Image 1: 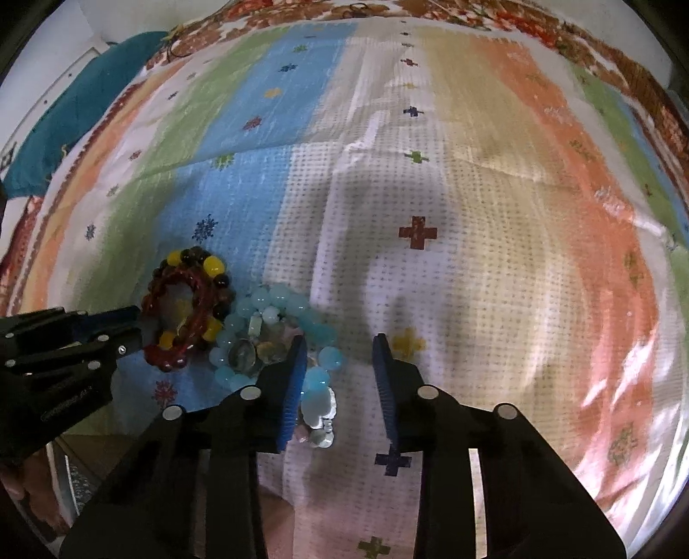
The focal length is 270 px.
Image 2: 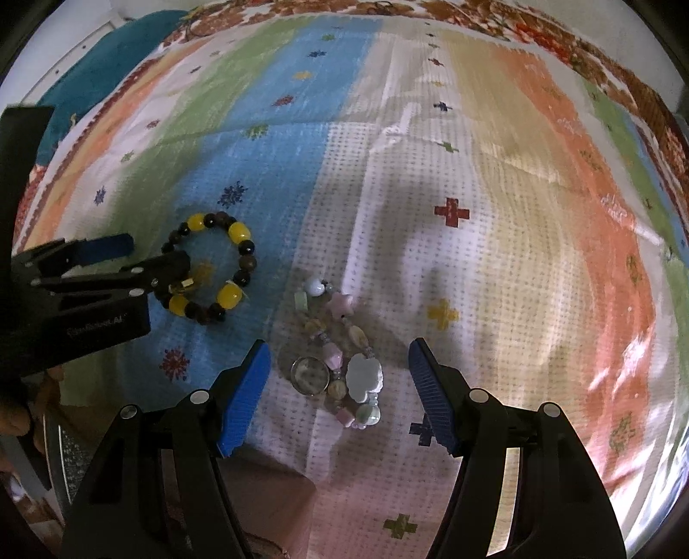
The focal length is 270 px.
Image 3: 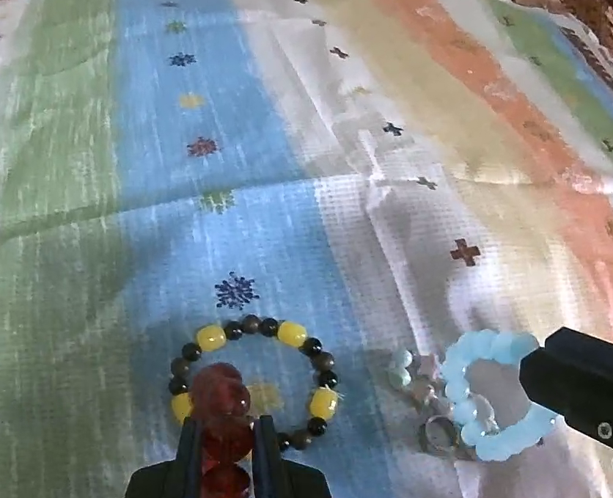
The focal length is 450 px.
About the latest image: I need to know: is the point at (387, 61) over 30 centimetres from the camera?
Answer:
yes
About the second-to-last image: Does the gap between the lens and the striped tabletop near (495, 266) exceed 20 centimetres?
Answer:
no
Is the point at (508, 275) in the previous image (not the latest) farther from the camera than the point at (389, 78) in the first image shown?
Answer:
no
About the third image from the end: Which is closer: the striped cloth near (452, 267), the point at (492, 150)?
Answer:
the striped cloth near (452, 267)
